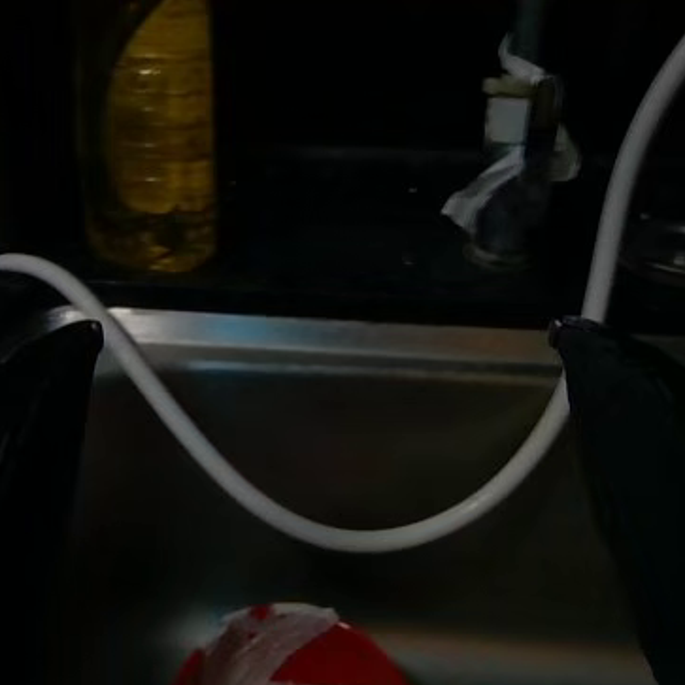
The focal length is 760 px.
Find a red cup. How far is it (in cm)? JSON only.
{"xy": [295, 659], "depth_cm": 41.1}
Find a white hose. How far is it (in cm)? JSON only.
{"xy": [323, 534], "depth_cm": 38.3}
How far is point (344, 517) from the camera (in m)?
0.423
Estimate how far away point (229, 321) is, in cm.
41.6
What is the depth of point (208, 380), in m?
0.406
